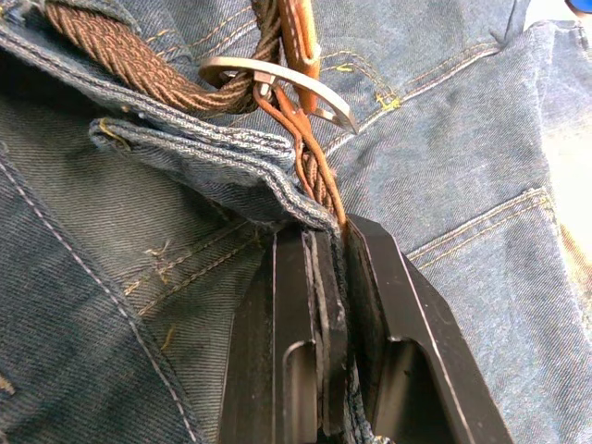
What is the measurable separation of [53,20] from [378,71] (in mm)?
124

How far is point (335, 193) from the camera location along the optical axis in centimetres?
8.7

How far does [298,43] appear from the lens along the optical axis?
0.079 metres

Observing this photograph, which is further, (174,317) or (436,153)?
(436,153)

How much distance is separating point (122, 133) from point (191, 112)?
1.5 cm

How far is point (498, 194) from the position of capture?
0.149 metres

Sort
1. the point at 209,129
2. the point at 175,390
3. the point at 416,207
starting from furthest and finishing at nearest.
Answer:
1. the point at 416,207
2. the point at 175,390
3. the point at 209,129

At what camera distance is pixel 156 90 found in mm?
74

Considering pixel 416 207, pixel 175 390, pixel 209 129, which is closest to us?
pixel 209 129

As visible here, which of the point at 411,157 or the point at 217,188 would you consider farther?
the point at 411,157

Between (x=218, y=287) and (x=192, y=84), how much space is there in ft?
0.183

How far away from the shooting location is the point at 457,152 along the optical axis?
0.503ft

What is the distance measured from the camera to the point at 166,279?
10.1 centimetres

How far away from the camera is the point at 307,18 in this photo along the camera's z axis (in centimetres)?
7.9

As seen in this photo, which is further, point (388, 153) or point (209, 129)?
point (388, 153)

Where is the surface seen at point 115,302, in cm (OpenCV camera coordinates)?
(-4.5, 2.1, 9.2)

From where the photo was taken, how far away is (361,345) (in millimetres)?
69

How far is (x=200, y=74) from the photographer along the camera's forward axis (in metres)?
0.084

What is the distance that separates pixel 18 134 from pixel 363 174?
0.104 metres

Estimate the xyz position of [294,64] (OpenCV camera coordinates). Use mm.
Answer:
(0, -35, 81)

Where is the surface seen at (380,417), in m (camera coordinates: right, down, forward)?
(0.015, 0.036, 0.065)

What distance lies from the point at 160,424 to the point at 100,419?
1.4 centimetres

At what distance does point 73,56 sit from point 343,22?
0.407 feet
